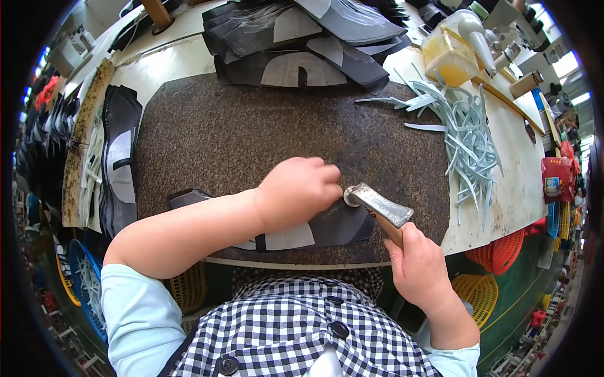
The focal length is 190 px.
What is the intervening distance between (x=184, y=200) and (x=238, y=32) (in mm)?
294

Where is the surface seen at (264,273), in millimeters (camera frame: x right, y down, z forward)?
(-86, 165, 340)

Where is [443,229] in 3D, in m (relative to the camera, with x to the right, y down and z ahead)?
(0.265, 0.081, 0.306)

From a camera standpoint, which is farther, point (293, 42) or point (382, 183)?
point (382, 183)

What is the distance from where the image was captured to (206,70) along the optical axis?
316 mm

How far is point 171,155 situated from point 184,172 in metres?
0.048

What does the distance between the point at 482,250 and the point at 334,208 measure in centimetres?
151.1

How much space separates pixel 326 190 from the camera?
217 millimetres

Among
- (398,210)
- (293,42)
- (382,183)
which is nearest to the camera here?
(398,210)

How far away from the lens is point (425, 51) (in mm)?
336

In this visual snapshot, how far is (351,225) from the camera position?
0.943ft

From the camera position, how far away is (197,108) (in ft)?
0.958

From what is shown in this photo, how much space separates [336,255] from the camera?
11.31 inches

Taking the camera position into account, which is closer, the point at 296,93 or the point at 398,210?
the point at 398,210

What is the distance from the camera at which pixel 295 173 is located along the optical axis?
0.214 m

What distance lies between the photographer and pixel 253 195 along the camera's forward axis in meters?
0.217

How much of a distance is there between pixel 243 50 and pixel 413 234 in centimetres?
36.5

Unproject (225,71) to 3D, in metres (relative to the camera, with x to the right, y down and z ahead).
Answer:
(-0.155, -0.218, 0.287)

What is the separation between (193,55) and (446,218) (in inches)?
26.36

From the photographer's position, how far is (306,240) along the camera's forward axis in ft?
0.908

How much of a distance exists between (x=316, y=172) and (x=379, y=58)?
0.285 m

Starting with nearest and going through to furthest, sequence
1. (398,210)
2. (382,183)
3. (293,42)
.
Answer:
(398,210), (293,42), (382,183)
